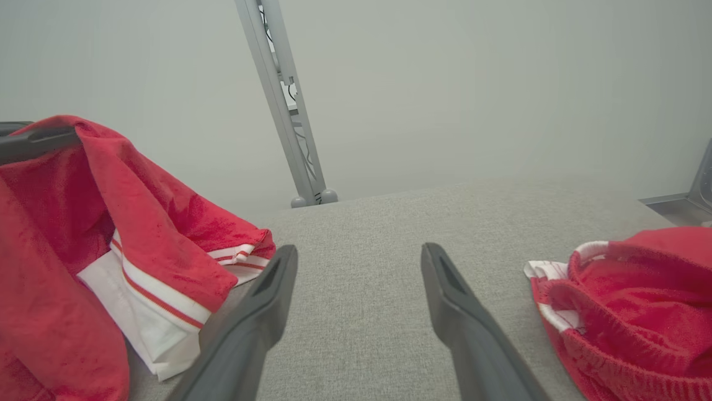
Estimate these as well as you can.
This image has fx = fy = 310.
Question: distance from the spot at pixel (x=397, y=202) to the spot at pixel (x=90, y=352), in centimeters?
Answer: roughly 32.5 centimeters

Question: the depth at the spot at pixel (x=455, y=94), in centimeters?
Answer: roughly 65.1 centimeters

Question: How far off is the spot at pixel (x=513, y=46) from whoever took this picture, in centimeters?
Answer: roughly 60.6 centimeters

Question: Give the depth of the spot at pixel (x=275, y=180) relative to the camera. I need it in centimeters.
Answer: roughly 72.8 centimeters

Question: Could you work out the distance between the spot at pixel (x=275, y=180) and the spot at pixel (x=482, y=398), in centimeters?
Answer: roughly 70.8 centimeters

Question: Now determine: the spot at pixel (x=397, y=202) or the spot at pixel (x=18, y=369), which is farther from the camera?
Answer: the spot at pixel (x=397, y=202)

Question: Which one's further back, the spot at pixel (x=482, y=398) or the spot at pixel (x=90, y=352)?
Answer: the spot at pixel (x=90, y=352)

